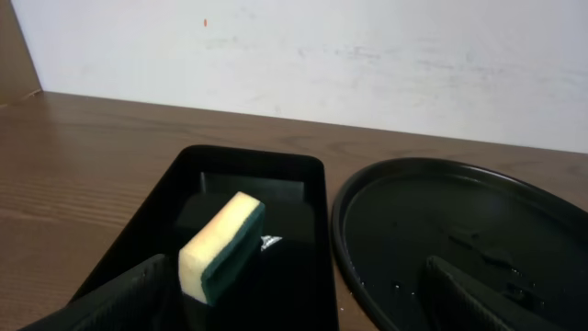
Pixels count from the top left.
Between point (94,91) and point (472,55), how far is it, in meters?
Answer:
Approximately 0.750 meters.
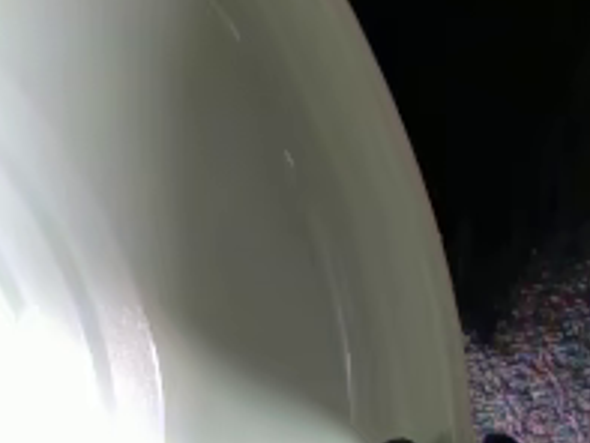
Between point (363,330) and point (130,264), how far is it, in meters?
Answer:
Approximately 0.025 meters.
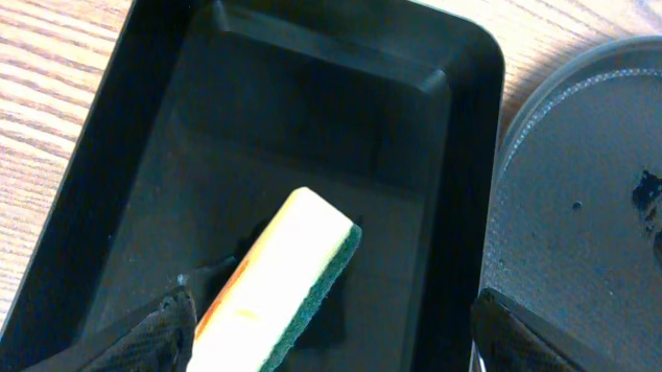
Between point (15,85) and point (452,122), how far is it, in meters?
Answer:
Approximately 0.248 meters.
